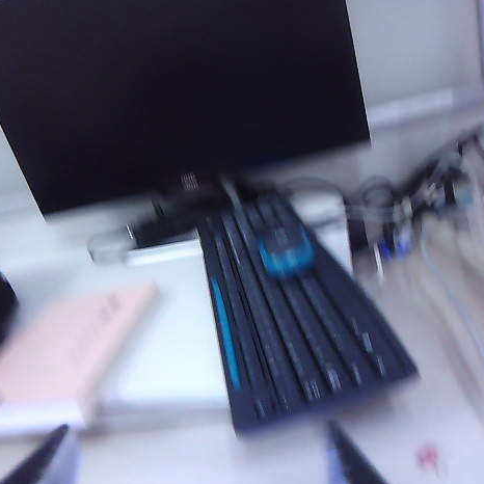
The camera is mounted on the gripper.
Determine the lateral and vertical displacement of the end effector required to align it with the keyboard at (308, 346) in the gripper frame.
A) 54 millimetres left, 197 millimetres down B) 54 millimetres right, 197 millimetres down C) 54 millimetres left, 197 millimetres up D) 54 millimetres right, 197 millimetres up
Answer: B
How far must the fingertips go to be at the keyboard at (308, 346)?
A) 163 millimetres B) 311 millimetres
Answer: B
